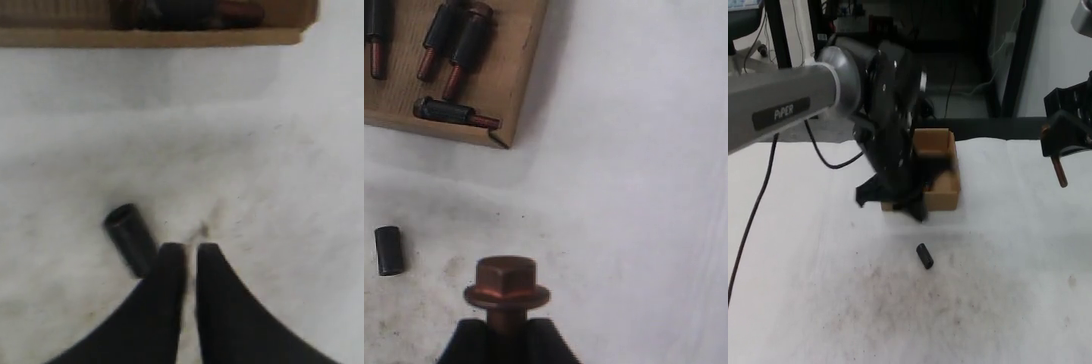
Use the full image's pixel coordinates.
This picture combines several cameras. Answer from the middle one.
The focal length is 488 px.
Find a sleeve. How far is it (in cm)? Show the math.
Location: (388, 251)
Edges: (387, 226), (392, 276)
Size in pixels = √((392 − 387)² + (276 − 226)²) = 50 px
Actual size ≈ 3.7 cm
Depth = focal length × actual size / size in pixels = 488 × 3.7 / 50 = 36.1 cm
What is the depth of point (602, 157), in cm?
33.1
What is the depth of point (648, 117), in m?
0.33
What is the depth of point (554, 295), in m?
0.33
